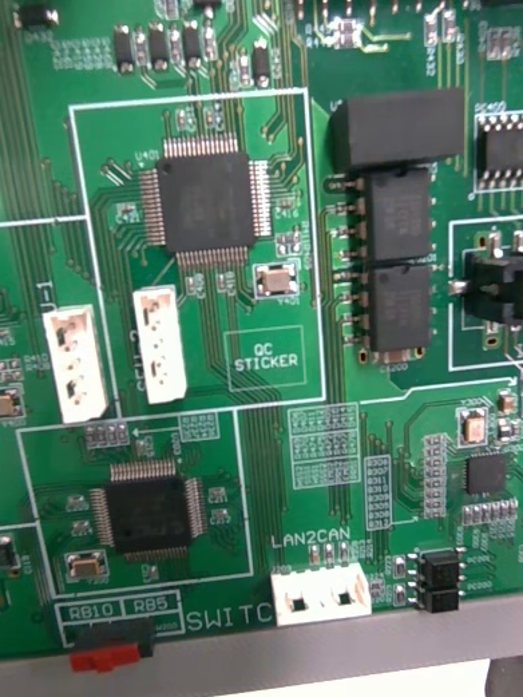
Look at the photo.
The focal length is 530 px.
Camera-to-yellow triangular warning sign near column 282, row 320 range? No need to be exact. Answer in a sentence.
No yellow triangular warning sign in view, so I can't say.
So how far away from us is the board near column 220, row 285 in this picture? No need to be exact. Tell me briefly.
Roughly 6 cm from the viewpoint.
